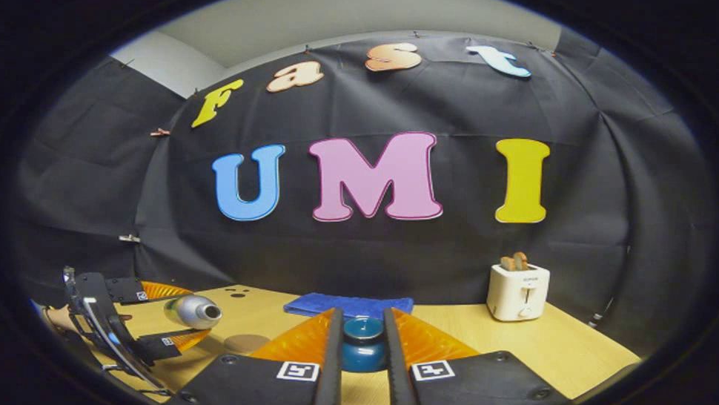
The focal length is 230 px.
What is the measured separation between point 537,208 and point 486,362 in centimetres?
61.0

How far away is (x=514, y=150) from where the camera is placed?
485 mm

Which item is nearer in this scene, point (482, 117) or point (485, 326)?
point (485, 326)

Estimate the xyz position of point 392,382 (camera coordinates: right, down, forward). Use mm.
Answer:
(12, 72, 54)

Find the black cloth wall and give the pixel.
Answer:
[108, 173]

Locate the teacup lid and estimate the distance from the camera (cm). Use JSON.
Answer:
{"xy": [362, 345], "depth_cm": 10.0}

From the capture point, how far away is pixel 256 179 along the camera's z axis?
2.462 ft

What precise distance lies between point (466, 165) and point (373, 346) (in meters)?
0.557

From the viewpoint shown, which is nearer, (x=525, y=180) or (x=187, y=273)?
(x=525, y=180)

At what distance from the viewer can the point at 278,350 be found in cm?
7.6

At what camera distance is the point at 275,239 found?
0.734 metres

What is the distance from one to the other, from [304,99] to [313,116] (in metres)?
0.104

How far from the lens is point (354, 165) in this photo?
2.087 ft

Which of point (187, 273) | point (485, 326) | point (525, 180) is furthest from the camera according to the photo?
point (187, 273)

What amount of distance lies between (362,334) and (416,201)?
1.673 feet

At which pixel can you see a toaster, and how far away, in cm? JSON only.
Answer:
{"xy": [517, 291], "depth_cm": 34.3}

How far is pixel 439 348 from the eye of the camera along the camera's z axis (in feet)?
0.251

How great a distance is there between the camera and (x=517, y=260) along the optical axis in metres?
0.410

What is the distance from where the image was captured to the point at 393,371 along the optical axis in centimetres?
6.1

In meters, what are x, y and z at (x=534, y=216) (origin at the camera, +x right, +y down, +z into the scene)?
(0.484, 0.017, 0.471)
